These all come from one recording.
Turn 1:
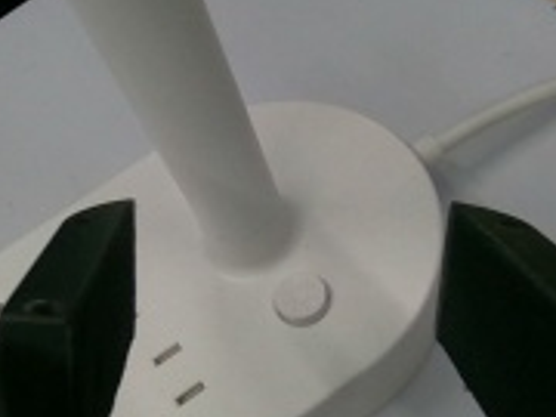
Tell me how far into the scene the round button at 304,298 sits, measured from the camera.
0.173 meters
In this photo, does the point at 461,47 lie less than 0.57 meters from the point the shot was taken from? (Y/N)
Y
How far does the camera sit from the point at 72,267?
0.082 meters
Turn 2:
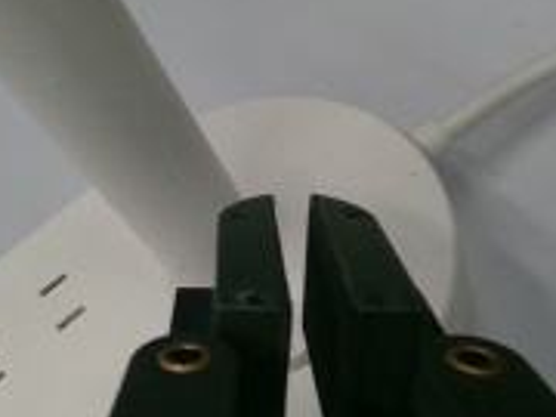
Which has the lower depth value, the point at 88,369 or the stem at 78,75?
the stem at 78,75
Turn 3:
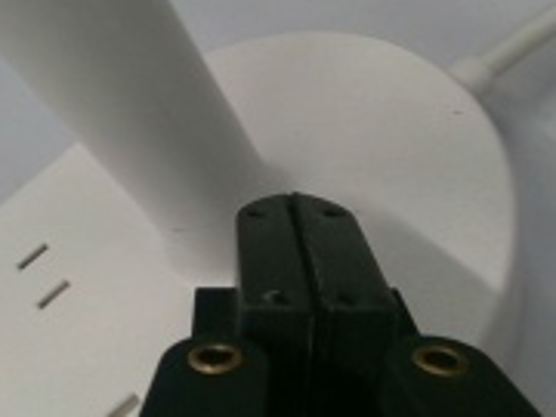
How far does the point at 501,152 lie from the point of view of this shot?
0.121 meters
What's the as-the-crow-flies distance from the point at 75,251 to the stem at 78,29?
0.072 meters
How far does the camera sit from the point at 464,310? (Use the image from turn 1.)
0.099 meters
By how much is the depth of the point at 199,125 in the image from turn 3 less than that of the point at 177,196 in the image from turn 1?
0.104 meters
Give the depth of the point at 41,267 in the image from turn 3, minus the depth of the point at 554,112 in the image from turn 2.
-0.047 meters
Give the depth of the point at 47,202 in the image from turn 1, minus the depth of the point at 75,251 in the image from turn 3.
0.117 meters
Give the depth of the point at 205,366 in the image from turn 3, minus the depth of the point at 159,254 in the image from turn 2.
-0.056 meters
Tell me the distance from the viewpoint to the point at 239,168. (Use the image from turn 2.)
0.169 meters
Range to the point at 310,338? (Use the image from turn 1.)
0.169 meters
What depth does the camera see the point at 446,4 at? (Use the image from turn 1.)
0.267 meters
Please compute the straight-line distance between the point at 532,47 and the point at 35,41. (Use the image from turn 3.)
0.117 meters
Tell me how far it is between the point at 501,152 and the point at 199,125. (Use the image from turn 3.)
0.056 meters
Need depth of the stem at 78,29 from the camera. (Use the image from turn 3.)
0.078 meters
